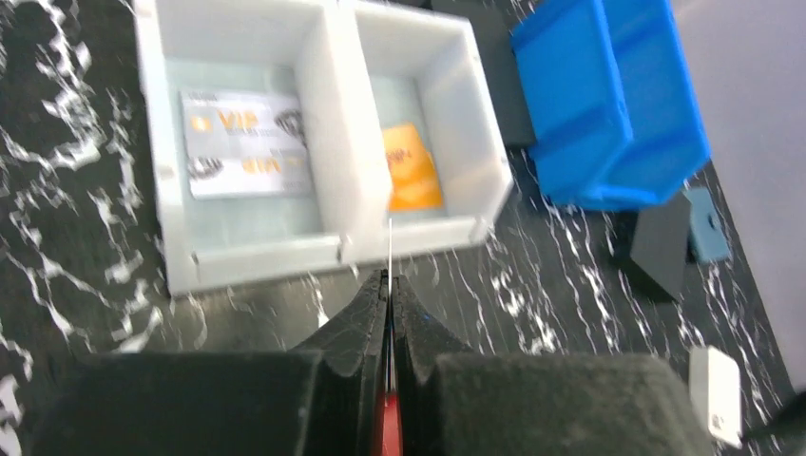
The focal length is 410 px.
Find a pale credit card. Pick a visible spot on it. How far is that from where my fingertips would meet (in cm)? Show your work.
Where the fingertips would meet: pixel (389, 280), depth ≈ 14.9 cm
Pale credit card: pixel (244, 132), depth ≈ 30.0 cm
Forward = object depth − fingertip depth = 30.0 − 14.9 = 15.1 cm
Right of the fingertips ≈ -10.8 cm
Down from the fingertips ≈ -9.0 cm
Distance = √(forward² + right² + down²) = √(15.1² + (-10.8)² + (-9.0)²) = 20.6 cm
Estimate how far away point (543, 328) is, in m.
0.409
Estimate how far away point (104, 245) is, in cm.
24.8
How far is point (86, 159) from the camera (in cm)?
25.4
